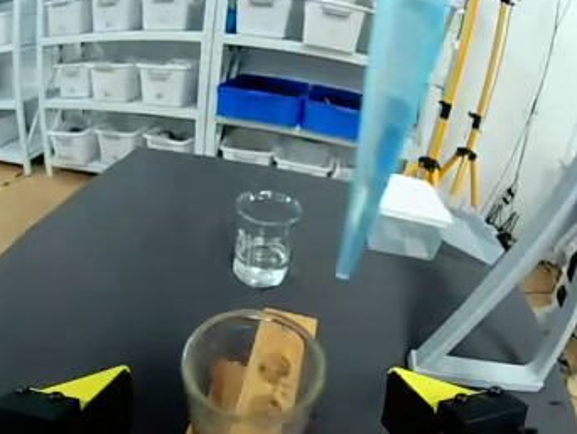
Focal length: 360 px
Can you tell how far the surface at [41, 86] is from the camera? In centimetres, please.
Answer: Roughly 177.8 cm from the viewpoint.
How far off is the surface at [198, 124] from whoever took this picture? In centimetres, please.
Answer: 180.1 cm.
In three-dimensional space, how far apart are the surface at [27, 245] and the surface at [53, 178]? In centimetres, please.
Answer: 213.3 cm or so.
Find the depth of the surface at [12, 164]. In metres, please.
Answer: About 2.146 m.
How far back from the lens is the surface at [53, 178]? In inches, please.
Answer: Roughly 80.1 in from the viewpoint.
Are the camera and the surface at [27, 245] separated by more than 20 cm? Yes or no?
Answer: Yes
